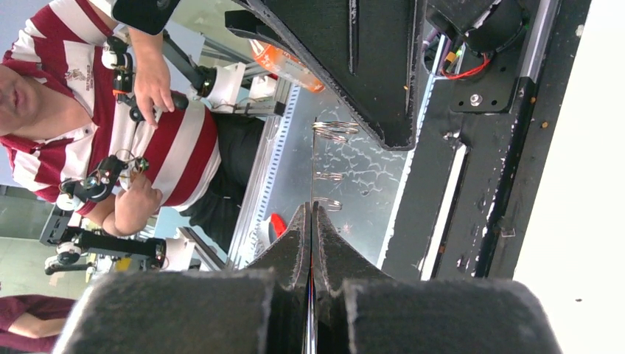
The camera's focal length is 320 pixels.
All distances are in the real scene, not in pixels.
The direct distance between the spot at pixel <489, 191> and the spot at pixel <499, 90> works out to 11.6 cm.
The direct distance between the spot at pixel <85, 254> and the spot at pixel <385, 255> works out to 85.2 cm.
The direct distance between the spot at pixel <299, 105> and the spot at pixel <97, 47> works out to 60.5 cm.
The spot at pixel <489, 191> appears at a camera distance of 35.1 cm.
